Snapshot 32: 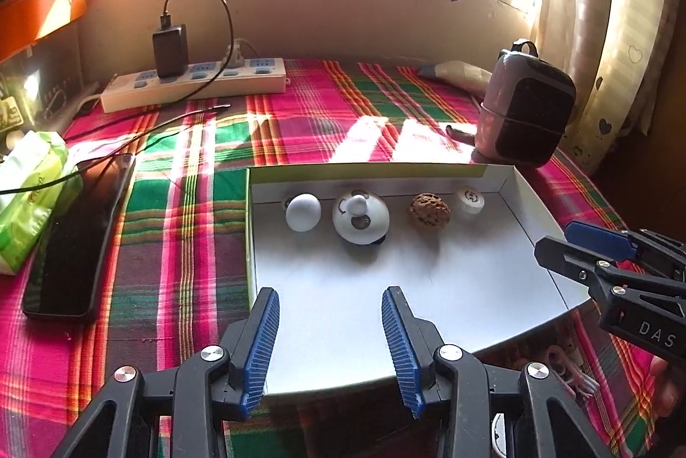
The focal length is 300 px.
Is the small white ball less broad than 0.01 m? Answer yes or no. no
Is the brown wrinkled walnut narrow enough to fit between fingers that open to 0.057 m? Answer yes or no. yes
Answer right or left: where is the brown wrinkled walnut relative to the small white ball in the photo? right
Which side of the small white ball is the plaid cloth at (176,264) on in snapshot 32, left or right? left
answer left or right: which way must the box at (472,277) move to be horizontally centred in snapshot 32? left
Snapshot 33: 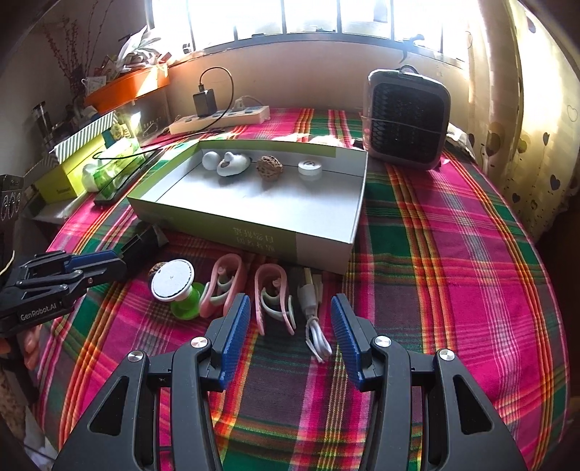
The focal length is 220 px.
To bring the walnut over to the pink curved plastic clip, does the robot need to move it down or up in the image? down
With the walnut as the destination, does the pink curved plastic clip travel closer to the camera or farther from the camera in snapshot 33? farther
